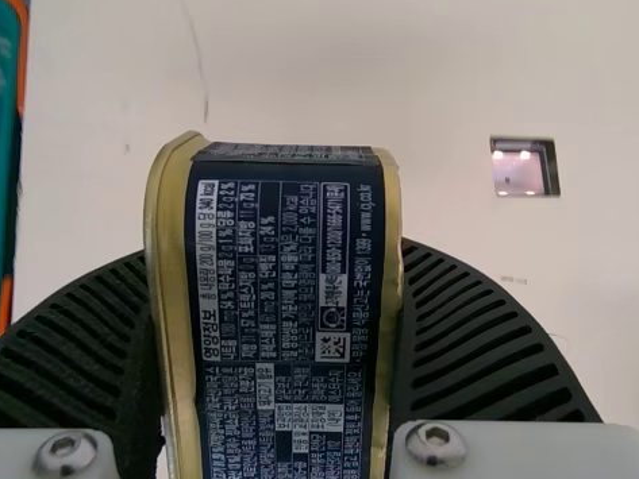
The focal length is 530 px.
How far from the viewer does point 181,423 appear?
107mm

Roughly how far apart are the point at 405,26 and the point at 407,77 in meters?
0.05

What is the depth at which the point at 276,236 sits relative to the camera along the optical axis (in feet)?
0.32

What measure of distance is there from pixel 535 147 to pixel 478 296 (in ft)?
1.26

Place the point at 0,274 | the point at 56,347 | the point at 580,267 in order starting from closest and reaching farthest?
the point at 56,347, the point at 0,274, the point at 580,267

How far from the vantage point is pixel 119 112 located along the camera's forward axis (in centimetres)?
38.4

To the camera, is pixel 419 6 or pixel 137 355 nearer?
pixel 137 355

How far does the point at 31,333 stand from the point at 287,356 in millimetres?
47

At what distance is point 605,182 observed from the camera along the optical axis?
45.5cm

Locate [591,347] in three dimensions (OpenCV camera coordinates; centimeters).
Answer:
(22.1, 8.8, 42.5)

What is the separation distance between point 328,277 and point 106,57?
36.0 centimetres

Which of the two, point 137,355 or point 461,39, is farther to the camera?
point 461,39

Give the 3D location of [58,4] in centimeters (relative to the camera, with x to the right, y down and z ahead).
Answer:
(-19.4, -17.5, 39.0)

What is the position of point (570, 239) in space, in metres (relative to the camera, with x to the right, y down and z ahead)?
(0.210, 0.000, 0.439)

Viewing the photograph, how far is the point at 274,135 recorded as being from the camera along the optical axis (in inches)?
15.92

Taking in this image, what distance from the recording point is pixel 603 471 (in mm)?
63

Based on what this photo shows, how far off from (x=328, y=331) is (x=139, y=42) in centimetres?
36.5

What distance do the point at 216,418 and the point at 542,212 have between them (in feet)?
1.29

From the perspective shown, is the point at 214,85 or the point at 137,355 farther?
the point at 214,85

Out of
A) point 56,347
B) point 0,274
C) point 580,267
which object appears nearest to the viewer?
point 56,347

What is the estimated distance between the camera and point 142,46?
39.6cm

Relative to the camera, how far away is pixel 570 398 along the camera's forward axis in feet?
0.27

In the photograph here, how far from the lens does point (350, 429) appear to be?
109 millimetres
